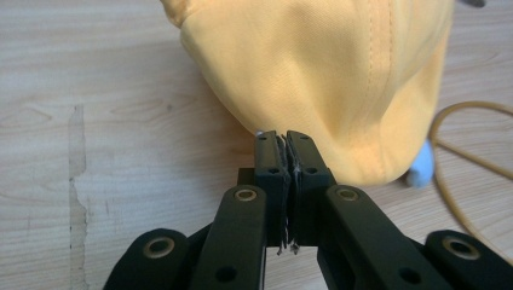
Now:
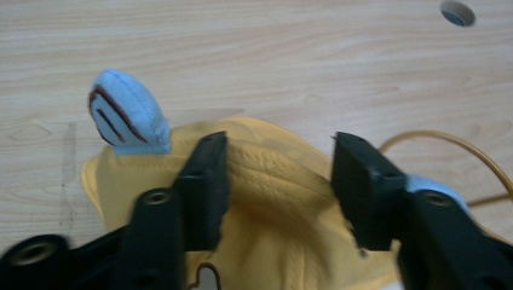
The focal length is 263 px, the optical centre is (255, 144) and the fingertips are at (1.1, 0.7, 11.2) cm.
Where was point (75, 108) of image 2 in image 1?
[81, 89]
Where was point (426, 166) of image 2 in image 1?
[484, 136]
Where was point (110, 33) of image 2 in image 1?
[118, 10]
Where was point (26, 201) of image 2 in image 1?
[21, 202]
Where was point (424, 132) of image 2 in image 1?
[473, 103]
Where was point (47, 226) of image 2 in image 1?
[53, 233]
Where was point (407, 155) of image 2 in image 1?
[461, 126]
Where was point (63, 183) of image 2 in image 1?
[71, 176]
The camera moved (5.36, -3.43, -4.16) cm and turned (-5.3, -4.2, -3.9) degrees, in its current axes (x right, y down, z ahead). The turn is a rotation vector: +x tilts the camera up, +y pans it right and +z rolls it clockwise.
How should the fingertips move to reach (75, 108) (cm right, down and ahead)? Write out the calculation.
In image 1: (81, 89)
Lens distortion: small
Without the rotation = (81, 89) rotated by (5.3, 4.2, 3.9) degrees = (108, 55)
Shift in y = 55 − 108 = -53 px
Pixels from centre = 55 − 144 = -89 px
Depth = (focal length × move down − pixels from centre × move ahead) / shift = (263 × (-3.43) − (-89) × (-4.16)) / (-53) = (-902.09 − 370.24) / (-53) = -1272.33 / (-53) = 24.0 cm
Right of the camera ≈ -16.6 cm
Down from the camera ≈ -3.4 cm
Offset = (right, down, depth) − fingertips = (-16.6, -3.4, 24.0) − (1.1, 0.7, 11.2) = (-17.7, -4.1, 12.8) cm
Is that point where the fingertips would close? no
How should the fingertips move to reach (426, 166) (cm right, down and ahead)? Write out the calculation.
In image 1: (484, 136)
Lens distortion: small
Without the rotation = (484, 136) rotated by (5.3, 4.2, 3.9) degrees = (522, 128)
Shift in x = 522 − 426 = 96 px
Pixels from centre = 522 − 255 = 267 px
Depth = (focal length × move right − pixels from centre × move ahead) / shift = (263 × 5.36 − 267 × (-4.16)) / 96 = (1409.68 − (-1110.72)) / 96 = 2520.4 / 96 = 26.3 cm
Right of the camera ≈ 17.3 cm
Down from the camera ≈ 2.2 cm
Offset = (right, down, depth) − fingertips = (17.3, 2.2, 26.3) − (1.1, 0.7, 11.2) = (16.2, 1.5, 15.1) cm
Is that point where the fingertips would close? no
